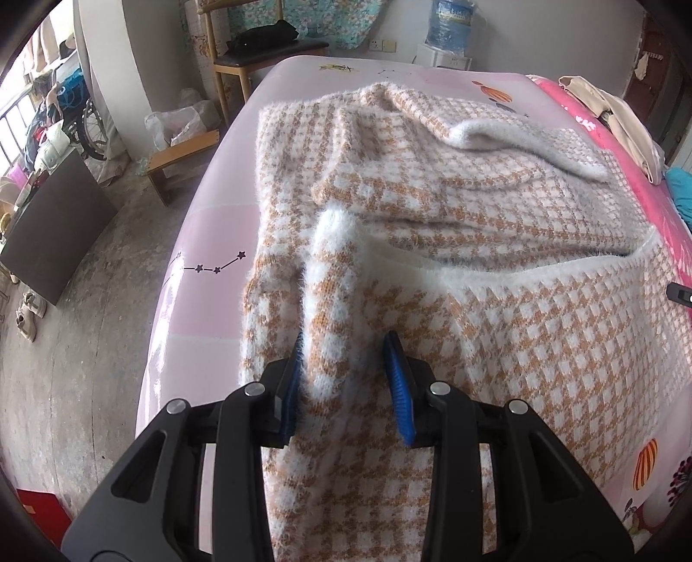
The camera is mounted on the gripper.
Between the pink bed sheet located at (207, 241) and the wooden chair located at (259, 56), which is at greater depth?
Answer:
wooden chair
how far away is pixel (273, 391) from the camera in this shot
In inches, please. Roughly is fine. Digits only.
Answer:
3
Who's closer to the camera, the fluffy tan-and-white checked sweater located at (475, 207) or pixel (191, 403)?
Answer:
pixel (191, 403)
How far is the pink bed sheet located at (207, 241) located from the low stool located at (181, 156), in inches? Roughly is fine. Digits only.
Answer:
33
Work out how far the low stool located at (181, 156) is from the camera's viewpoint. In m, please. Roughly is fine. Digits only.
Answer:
0.72
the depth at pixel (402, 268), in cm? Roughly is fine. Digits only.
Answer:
12
